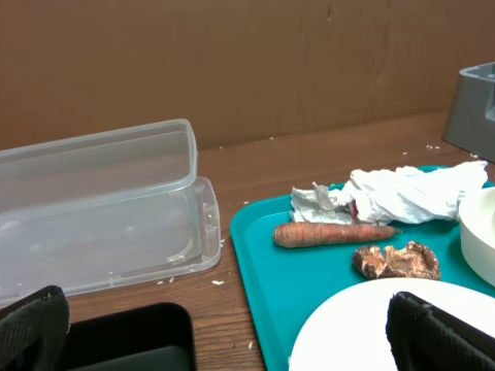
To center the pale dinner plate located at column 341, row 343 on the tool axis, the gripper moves 0.08 m right and 0.14 m down.
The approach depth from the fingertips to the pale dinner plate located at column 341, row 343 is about 0.10 m.
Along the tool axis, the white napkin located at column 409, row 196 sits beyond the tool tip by 0.23 m.
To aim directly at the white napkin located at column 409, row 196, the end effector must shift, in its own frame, down.
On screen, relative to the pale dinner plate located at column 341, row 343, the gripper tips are higher.
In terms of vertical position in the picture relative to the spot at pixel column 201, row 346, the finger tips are further up.
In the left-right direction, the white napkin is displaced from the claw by 0.18 m right.
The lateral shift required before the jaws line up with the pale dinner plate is 0.08 m right.
